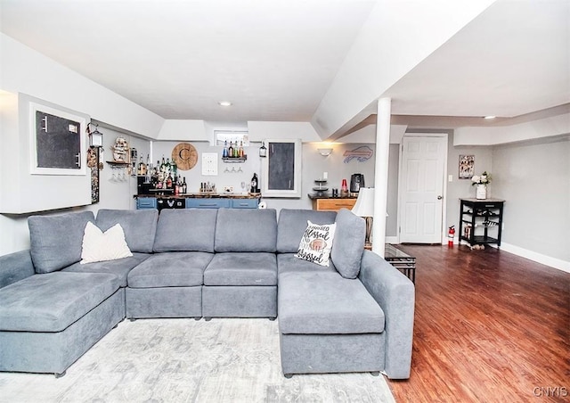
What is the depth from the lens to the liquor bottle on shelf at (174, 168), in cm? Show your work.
Edges: (172, 157), (175, 176)
True size across the view: about 38.1 cm
Apparent size = sqrt((175 - 172)^2 + (176 - 157)^2) = 19 px
Focal length: about 300 px
Depth = focal length * true size / apparent size = 300 * 38.1 / 19 = 601.6 cm
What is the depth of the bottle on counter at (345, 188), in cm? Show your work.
Edges: (344, 178), (344, 196)
True size across the view: about 35.6 cm
Apparent size = 196 - 178 = 18 px
Depth = focal length * true size / apparent size = 300 * 35.6 / 18 = 593.3 cm
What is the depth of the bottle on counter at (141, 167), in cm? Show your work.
Edges: (141, 156), (143, 175)
True size across the view: about 35.4 cm
Apparent size = sqrt((143 - 141)^2 + (175 - 156)^2) = 19 px
Depth = focal length * true size / apparent size = 300 * 35.4 / 19 = 558.9 cm
